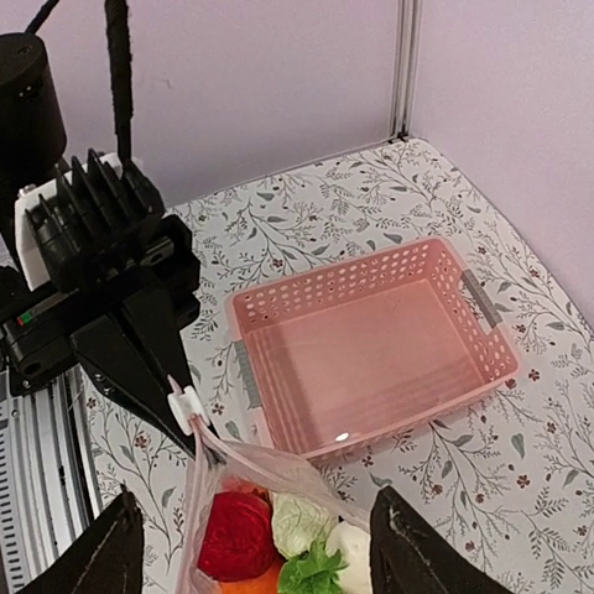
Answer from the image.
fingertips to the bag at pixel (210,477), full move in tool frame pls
1.7 centimetres left, 5.4 centimetres down, 5.7 centimetres forward

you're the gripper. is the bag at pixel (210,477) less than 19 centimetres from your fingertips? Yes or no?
yes

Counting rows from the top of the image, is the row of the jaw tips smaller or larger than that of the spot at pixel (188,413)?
larger

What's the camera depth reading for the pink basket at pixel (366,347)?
51.7 centimetres

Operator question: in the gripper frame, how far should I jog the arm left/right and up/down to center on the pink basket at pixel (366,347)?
14.8 centimetres right, 19.2 centimetres down

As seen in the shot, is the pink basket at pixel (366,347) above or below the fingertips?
above

